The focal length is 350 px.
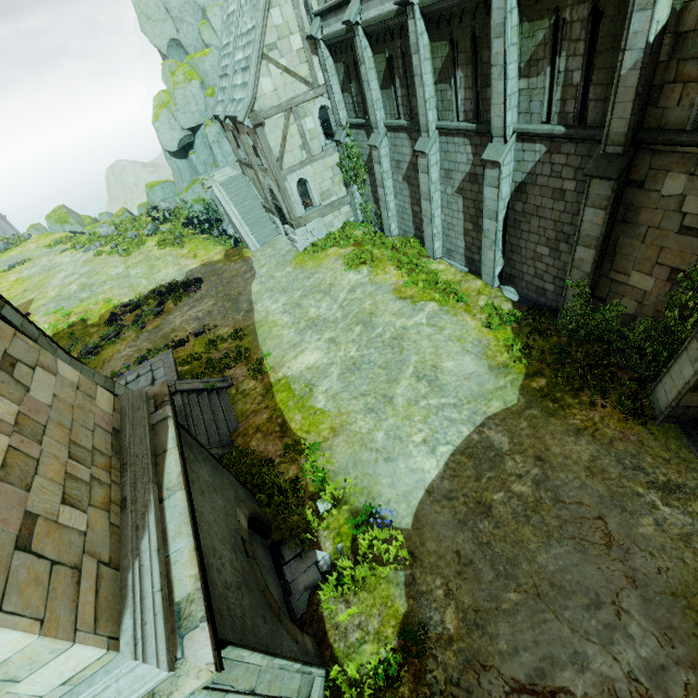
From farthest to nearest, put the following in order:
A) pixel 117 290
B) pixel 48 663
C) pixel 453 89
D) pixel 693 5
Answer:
pixel 117 290
pixel 453 89
pixel 693 5
pixel 48 663

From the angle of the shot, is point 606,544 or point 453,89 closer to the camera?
point 606,544

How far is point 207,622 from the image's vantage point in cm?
397

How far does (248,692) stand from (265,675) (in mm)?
415

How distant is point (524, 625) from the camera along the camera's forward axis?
7.09 meters

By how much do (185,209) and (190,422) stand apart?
2951 cm

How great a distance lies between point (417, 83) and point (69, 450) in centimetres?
1520

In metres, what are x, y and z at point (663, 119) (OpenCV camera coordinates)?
(7.09, -5.17, 7.86)

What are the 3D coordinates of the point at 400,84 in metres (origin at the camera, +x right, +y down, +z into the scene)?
(2.11, -10.78, 14.23)

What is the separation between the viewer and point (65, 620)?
10.8 feet

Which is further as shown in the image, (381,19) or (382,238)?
(382,238)

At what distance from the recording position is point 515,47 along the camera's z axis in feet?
31.5

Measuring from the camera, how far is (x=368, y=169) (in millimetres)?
19422

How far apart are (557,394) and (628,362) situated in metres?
2.48

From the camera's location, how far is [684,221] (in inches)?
329

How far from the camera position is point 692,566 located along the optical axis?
7055mm

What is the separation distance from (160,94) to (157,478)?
117 feet

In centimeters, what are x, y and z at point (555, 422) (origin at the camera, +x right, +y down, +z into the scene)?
(585, 208, 988)

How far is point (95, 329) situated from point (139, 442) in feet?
69.6

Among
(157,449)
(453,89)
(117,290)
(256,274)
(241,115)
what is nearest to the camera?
(157,449)

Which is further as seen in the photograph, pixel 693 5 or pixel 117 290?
pixel 117 290

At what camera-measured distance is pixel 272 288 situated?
65.5ft

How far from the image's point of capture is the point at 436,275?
15406mm
